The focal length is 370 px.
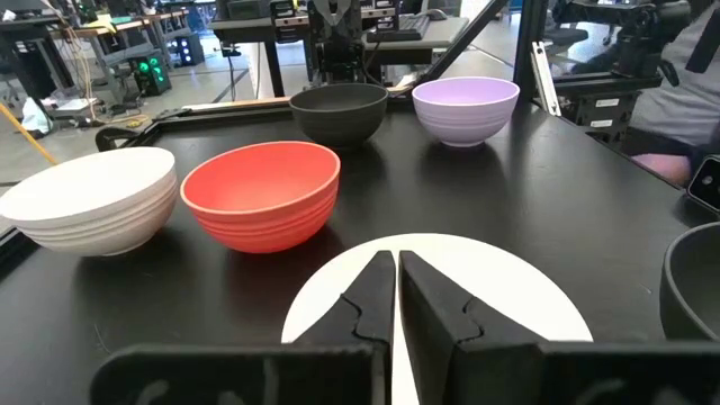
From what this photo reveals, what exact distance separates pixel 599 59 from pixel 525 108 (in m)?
0.272

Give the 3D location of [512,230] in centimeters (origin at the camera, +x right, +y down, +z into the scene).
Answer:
(15.2, 2.4, 37.0)

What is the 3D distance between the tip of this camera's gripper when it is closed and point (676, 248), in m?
0.231

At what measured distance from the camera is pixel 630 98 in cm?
73.5

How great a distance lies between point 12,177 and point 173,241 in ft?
11.335

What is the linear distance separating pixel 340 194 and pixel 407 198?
0.085 m

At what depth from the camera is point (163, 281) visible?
0.340 metres

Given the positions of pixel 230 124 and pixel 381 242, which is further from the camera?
pixel 230 124

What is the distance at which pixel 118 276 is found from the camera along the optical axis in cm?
35.1

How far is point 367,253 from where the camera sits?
260 millimetres

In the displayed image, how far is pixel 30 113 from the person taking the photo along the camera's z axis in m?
3.545

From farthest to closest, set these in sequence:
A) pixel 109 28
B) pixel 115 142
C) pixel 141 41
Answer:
pixel 141 41
pixel 109 28
pixel 115 142

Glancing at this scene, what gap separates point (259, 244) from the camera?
328mm

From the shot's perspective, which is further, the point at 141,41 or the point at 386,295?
the point at 141,41

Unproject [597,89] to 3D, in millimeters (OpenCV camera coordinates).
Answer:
(472, -235, 724)

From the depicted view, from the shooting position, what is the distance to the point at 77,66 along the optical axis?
395.7 centimetres

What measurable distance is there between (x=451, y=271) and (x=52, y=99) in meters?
5.129

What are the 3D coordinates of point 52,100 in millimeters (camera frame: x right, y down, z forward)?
(-3333, -1133, 3867)

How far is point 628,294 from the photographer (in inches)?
11.36

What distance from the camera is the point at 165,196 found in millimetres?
374

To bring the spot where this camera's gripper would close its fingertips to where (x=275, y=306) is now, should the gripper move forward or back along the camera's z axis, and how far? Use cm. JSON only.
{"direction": "forward", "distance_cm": 19.6}

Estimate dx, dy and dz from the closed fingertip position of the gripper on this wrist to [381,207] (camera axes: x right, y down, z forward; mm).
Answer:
(12, -18, 313)

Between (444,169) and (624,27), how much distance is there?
0.556m

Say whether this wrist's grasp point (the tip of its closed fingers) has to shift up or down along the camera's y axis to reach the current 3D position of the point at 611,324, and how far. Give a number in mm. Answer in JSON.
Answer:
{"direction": "down", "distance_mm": 68}

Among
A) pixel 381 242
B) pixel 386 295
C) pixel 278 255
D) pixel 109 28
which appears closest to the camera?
pixel 386 295

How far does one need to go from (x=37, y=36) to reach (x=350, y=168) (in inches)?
184.39
